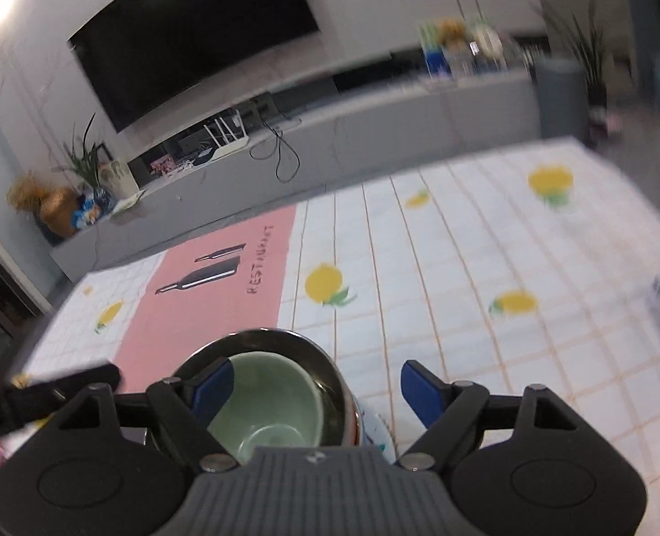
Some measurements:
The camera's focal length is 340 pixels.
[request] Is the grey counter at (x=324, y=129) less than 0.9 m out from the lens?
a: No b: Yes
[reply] a
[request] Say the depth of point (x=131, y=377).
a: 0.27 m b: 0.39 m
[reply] b
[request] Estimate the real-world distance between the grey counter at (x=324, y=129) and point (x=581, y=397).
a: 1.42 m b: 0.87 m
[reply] a
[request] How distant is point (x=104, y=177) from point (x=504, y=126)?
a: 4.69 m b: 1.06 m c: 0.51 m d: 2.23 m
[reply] d
